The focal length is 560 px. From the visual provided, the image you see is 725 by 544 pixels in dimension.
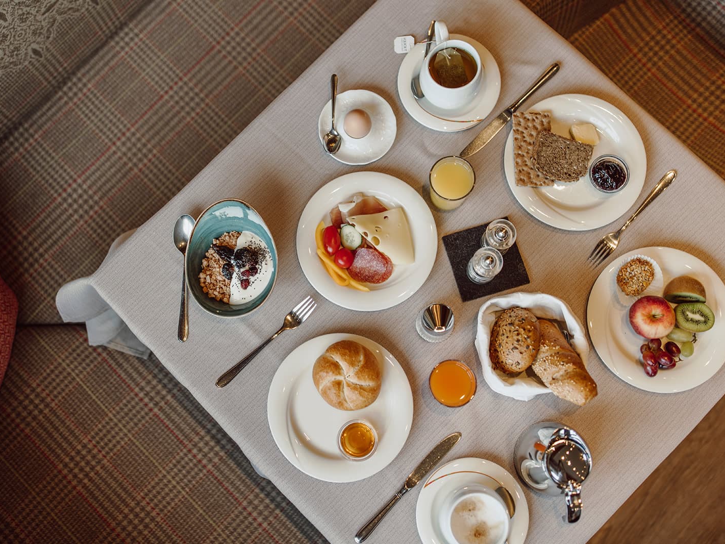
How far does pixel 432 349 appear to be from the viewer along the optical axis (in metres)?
1.17

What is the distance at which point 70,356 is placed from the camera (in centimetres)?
149

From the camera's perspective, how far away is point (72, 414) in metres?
1.46

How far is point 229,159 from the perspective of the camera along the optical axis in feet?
3.84

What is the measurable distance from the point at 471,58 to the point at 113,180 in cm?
104

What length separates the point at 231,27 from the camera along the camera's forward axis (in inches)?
64.3

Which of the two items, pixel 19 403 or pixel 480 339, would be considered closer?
pixel 480 339

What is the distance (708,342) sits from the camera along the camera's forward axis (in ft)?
3.85

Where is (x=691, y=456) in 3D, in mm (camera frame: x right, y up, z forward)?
(1156, -652, 2036)

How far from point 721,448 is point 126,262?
6.82 ft

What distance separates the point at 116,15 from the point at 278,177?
0.84 metres

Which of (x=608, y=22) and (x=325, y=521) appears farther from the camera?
(x=608, y=22)

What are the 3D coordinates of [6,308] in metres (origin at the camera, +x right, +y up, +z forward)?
(-0.92, -0.09, 1.40)

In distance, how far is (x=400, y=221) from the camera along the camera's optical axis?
45.5 inches

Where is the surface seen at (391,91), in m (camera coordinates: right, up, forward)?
(0.06, 0.39, 1.22)

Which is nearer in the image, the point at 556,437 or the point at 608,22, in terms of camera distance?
the point at 556,437

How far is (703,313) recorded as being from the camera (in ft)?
3.74

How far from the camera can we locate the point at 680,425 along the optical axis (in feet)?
3.86

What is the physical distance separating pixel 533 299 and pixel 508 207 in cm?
22

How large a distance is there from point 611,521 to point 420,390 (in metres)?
1.30

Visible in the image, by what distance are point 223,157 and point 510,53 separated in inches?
26.2
